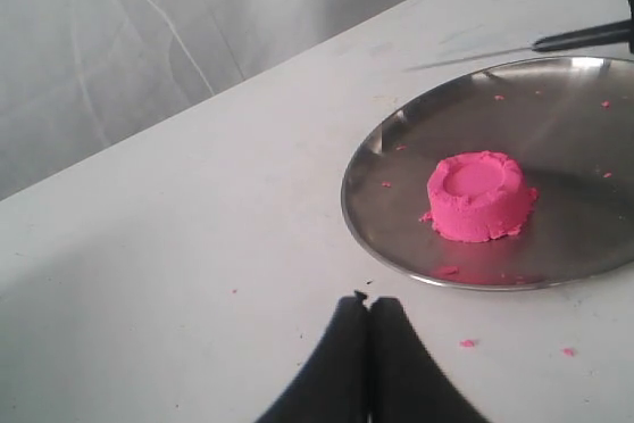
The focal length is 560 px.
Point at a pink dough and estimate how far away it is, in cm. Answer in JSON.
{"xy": [481, 193], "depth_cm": 35.0}
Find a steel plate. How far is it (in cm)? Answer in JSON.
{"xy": [592, 133], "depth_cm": 40.7}
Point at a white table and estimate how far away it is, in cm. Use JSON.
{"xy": [514, 355], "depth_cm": 28.3}
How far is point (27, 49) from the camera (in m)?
0.720
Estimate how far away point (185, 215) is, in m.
0.512
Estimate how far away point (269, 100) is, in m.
0.677
